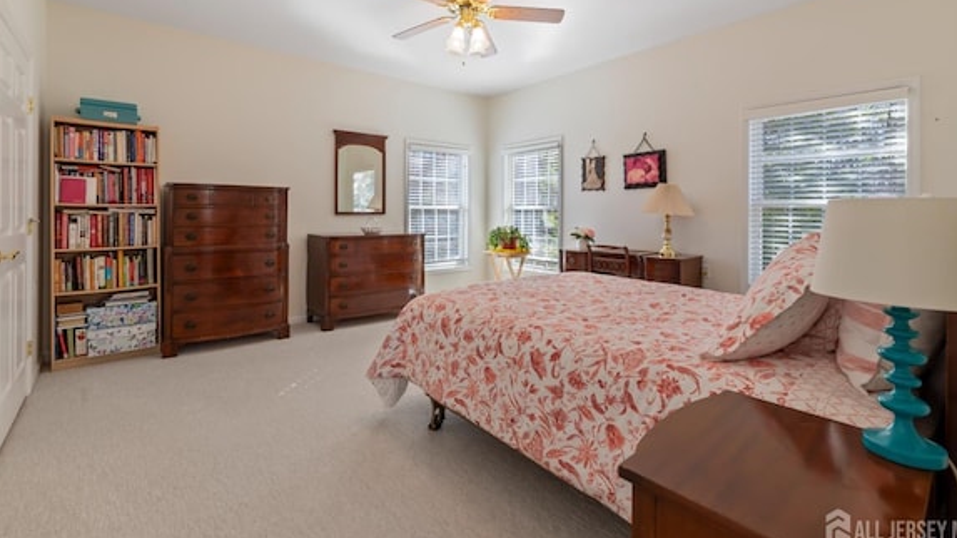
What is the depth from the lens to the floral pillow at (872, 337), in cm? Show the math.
Opposite edges: (836, 346), (939, 346)
True span parallel to the image plane ≈ 29.5 cm
Apparent span = 939 − 836 = 103 px
Focal length ≈ 470 px
Depth = focal length × true span ÷ apparent span = 470 × 29.5 ÷ 103 = 134.6 cm
